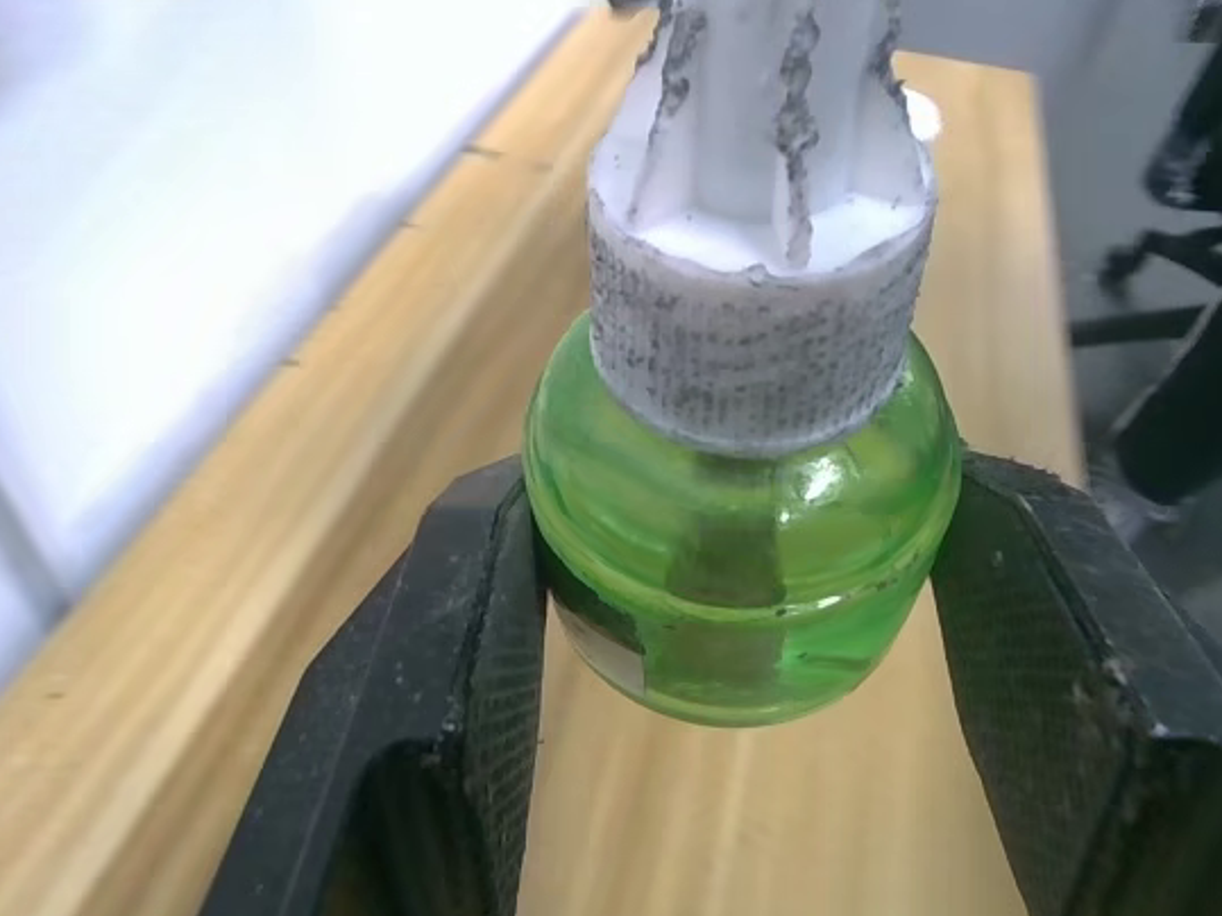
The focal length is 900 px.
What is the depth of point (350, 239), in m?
0.377
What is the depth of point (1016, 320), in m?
0.372
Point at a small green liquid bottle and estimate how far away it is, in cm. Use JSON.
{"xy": [735, 592], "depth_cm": 7.1}
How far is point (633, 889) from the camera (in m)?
0.204
